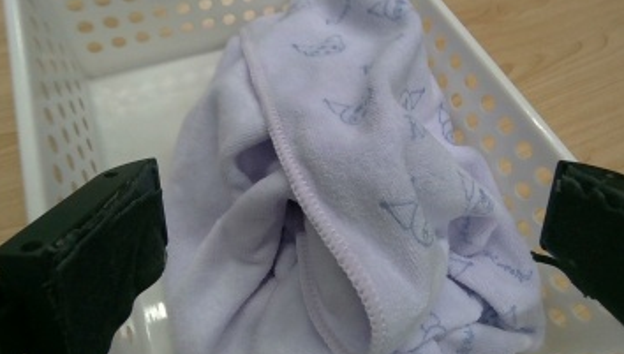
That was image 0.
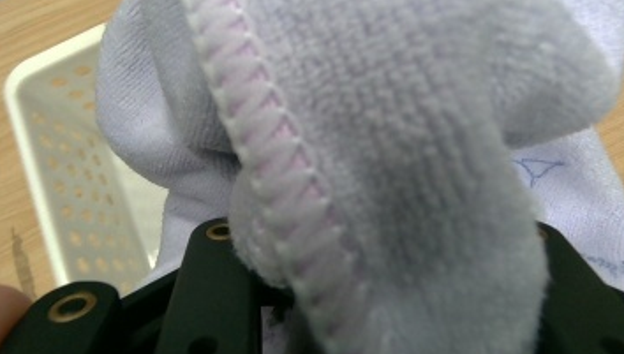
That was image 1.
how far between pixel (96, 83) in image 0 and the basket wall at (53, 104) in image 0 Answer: roughly 9 cm
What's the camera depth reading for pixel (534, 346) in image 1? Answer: It's about 6 cm away.
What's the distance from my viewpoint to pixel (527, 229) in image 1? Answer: Estimated at 6 cm.
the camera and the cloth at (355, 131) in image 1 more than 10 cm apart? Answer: No
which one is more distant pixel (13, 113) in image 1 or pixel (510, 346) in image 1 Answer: pixel (13, 113) in image 1
